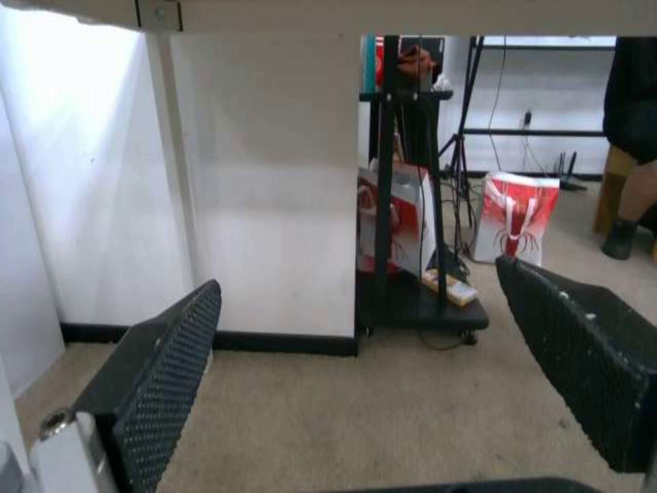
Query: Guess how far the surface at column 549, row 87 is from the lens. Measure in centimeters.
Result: The depth of the surface at column 549, row 87 is 262.2 cm.
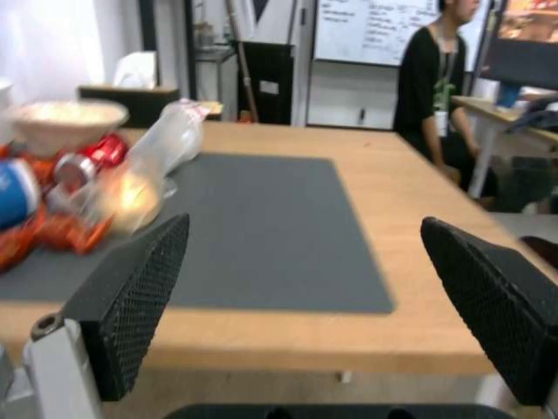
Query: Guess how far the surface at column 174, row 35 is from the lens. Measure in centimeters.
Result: The depth of the surface at column 174, row 35 is 132.1 cm.
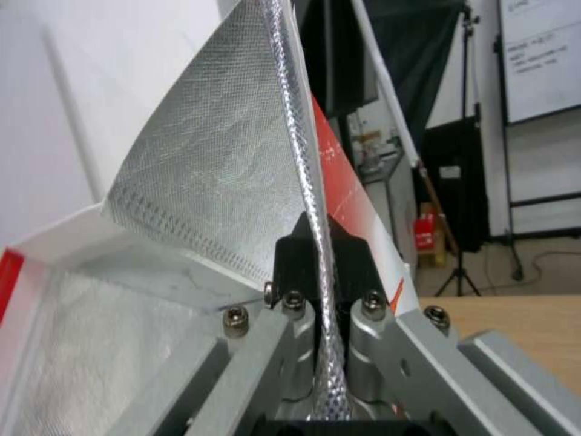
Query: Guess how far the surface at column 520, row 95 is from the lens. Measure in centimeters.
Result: The depth of the surface at column 520, row 95 is 189.0 cm.
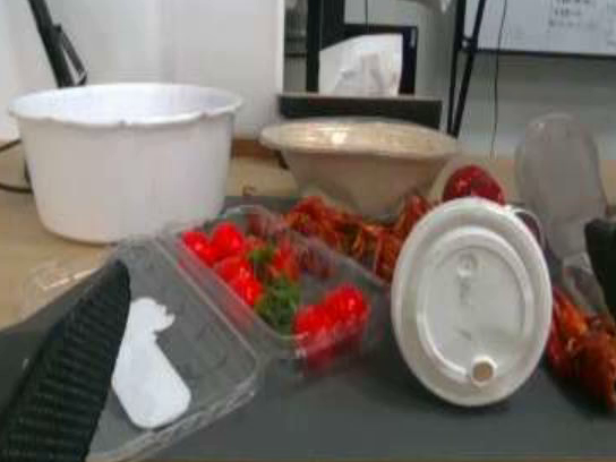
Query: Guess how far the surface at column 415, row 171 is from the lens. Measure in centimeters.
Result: The depth of the surface at column 415, row 171 is 51.6 cm.
